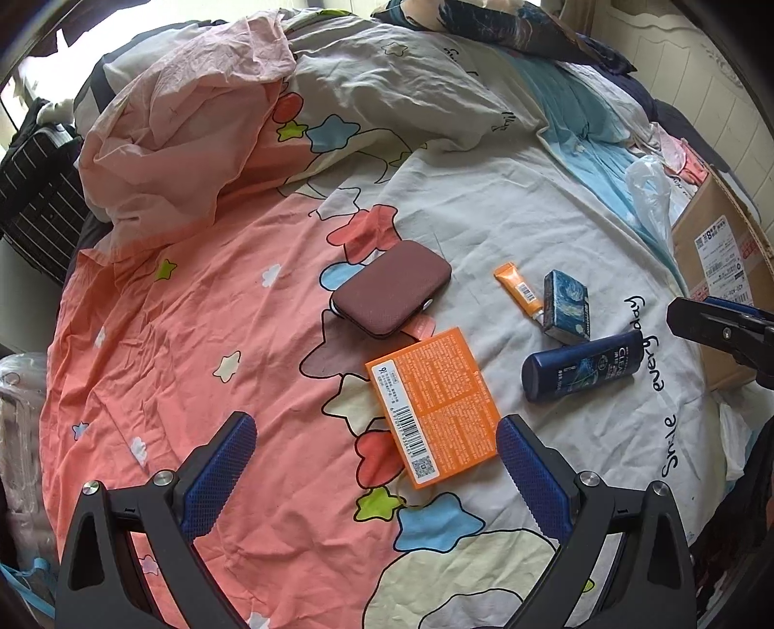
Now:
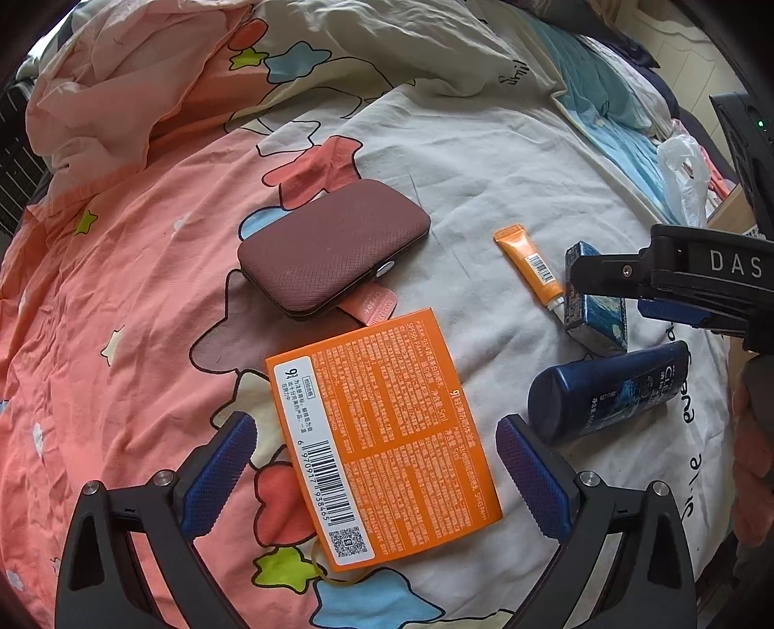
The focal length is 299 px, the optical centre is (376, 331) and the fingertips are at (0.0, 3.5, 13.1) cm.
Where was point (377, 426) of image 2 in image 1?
[435, 394]
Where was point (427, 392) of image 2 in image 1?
[460, 373]
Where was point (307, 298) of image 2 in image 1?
[385, 326]
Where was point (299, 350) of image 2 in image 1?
[386, 356]
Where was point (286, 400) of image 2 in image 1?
[381, 386]
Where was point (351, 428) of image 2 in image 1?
[420, 397]
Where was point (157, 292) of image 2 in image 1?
[267, 327]
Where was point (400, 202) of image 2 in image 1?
[431, 258]
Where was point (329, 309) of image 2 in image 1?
[397, 332]
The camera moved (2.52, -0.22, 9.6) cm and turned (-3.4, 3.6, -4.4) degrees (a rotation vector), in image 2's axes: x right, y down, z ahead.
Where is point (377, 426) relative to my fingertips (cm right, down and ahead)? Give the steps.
Match in image 1: (435, 394)
Lens distortion: small
Without the rotation = (435, 394) rotated by (3.4, -3.6, 4.4) degrees = (411, 379)
Disparity in y = 379 - 426 = -47 px
Pixels from centre = 379 - 331 = 48 px
Depth = (focal length × move down - pixels from centre × move ahead) / disparity = (299 × (-0.22) - 48 × 9.6) / (-47) = (-65.78 - 460.8) / (-47) = -526.58 / (-47) = 11.2 cm
Right of the camera ≈ 0.1 cm
Down from the camera ≈ 3.7 cm
Offset = (right, down, depth) - fingertips = (0.1, 3.7, 11.2) - (0.0, 3.5, 13.1) = (0.1, 0.2, -1.9) cm
Is that point where the fingertips would close? yes
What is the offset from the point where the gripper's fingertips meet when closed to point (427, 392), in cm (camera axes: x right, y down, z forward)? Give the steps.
Match in image 1: (460, 373)
Lens distortion: small
Without the rotation = (460, 373) rotated by (3.4, -3.6, 4.4) degrees = (437, 360)
Disparity in y = 360 - 392 = -32 px
Pixels from centre = 360 - 331 = 29 px
Depth = (focal length × move down - pixels from centre × move ahead) / disparity = (299 × (-0.22) - 29 × 9.6) / (-32) = (-65.78 - 278.4) / (-32) = -344.18 / (-32) = 10.8 cm
Right of the camera = (x - centre x) × depth / focal length = (427 - 376) × 10.8 / 299 = 1.8 cm
Down from the camera = (y - centre y) × depth / focal length = (392 - 331) × 10.8 / 299 = 2.2 cm
Offset = (right, down, depth) - fingertips = (1.8, 2.2, 10.8) - (0.0, 3.5, 13.1) = (1.8, -1.3, -2.3) cm
Is that point where the fingertips would close? maybe
